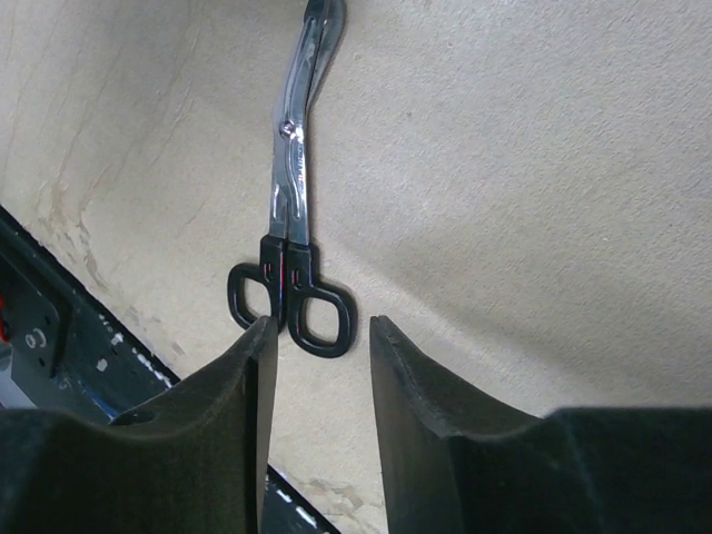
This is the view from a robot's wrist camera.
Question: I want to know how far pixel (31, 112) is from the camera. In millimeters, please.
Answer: About 253 mm.

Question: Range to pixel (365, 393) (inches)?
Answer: I'd say 8.0 in.

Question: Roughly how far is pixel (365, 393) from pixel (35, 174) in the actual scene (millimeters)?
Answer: Around 229 mm.

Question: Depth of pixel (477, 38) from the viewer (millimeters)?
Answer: The depth is 143 mm.

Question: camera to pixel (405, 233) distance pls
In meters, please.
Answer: I'd say 0.172 m.

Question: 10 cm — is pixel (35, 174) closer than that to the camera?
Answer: No.

